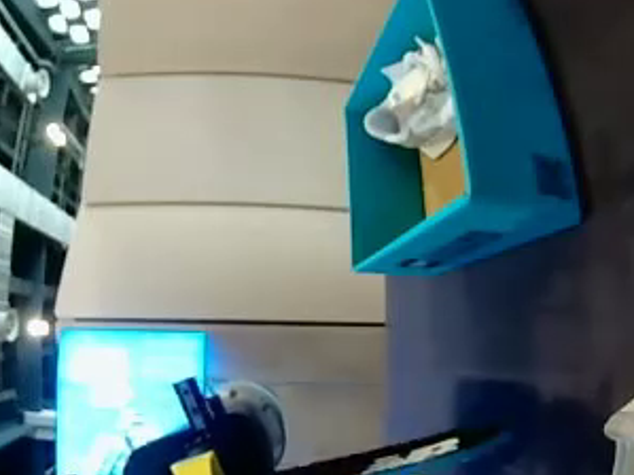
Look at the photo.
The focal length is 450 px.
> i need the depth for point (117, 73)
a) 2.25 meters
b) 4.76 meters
a)
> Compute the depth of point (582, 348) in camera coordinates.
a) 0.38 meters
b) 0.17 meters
a)
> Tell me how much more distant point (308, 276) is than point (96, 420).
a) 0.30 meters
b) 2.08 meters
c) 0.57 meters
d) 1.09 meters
c)
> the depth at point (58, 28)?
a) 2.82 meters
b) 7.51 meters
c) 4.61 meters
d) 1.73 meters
c)
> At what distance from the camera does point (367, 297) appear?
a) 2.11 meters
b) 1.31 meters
a)
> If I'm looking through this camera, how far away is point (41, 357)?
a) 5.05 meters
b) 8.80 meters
a)
